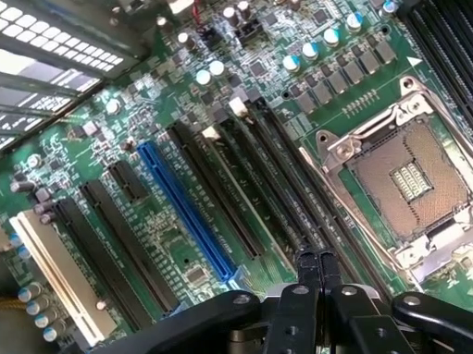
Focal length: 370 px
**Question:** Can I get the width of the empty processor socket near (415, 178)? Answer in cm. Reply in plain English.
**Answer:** About 4.8 cm, judging by the image.

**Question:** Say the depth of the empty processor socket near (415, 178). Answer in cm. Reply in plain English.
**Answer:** Around 20.7 cm.

